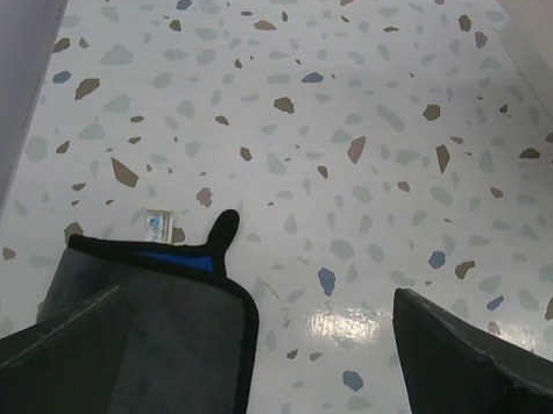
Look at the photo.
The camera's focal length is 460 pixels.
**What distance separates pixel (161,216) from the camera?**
354 millimetres.

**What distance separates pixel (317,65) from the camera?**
416 millimetres.

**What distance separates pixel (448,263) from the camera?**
351 millimetres.

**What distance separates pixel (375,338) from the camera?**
327 millimetres.

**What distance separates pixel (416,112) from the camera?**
402 millimetres.

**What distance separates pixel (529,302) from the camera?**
341 millimetres.

